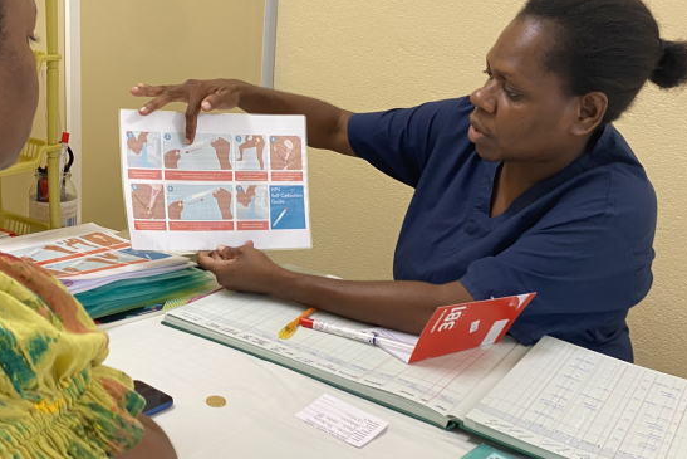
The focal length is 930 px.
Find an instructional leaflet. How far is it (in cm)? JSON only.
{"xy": [215, 180], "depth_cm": 146.1}
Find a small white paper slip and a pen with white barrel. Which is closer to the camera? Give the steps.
Small white paper slip: at (343, 420), depth ~ 103.4 cm
Pen with white barrel: at (354, 335), depth ~ 124.9 cm
Comparison: 103.4 < 124.9
Closer: small white paper slip
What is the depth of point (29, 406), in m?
0.708
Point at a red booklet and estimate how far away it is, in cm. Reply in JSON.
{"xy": [469, 326], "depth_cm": 119.1}
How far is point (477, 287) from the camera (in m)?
1.286
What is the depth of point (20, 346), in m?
0.688
